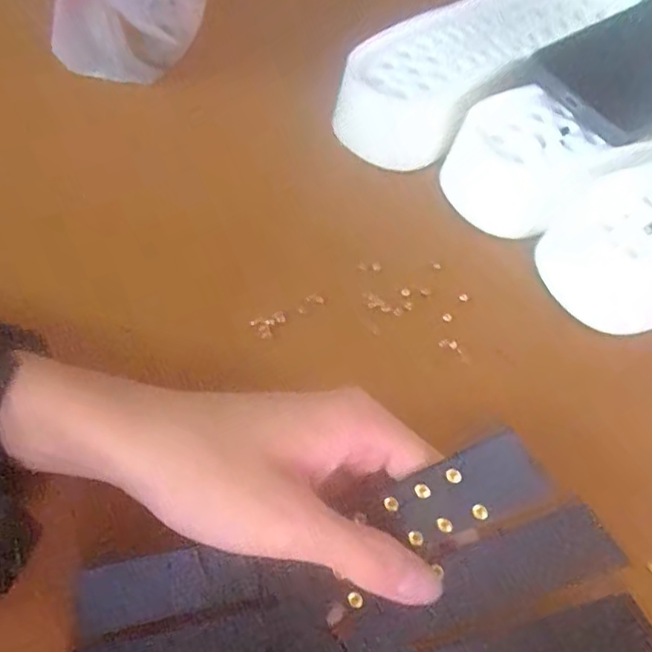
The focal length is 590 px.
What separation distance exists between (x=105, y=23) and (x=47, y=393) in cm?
25.3

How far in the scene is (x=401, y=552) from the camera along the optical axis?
0.673 feet

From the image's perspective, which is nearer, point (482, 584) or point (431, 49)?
point (482, 584)

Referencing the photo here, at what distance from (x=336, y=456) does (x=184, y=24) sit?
32.8 centimetres

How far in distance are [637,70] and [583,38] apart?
0.043m

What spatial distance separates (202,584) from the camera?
0.226 metres

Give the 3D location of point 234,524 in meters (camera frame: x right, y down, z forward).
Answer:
(-0.030, 0.065, 0.193)

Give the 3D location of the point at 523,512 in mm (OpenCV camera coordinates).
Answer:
(71, 67, 217)

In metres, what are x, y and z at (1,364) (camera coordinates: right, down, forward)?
(-0.120, 0.014, 0.212)

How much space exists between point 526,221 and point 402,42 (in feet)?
0.455

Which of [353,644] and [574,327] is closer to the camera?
[353,644]

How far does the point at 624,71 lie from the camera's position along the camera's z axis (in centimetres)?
39.5

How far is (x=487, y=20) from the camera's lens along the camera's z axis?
1.388ft

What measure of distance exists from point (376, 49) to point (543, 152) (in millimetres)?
119

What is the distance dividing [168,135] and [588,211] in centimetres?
32.3

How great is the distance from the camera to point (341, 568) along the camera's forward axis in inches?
7.69

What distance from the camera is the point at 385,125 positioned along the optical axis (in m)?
0.356

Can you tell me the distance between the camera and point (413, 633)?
215mm

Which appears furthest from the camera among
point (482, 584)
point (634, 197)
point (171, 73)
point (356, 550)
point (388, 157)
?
point (171, 73)

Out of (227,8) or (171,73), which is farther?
(227,8)

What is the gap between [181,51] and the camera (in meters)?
0.400

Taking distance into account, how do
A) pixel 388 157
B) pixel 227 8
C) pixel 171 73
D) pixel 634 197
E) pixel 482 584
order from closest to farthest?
pixel 482 584
pixel 634 197
pixel 388 157
pixel 171 73
pixel 227 8

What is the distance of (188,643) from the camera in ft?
0.719
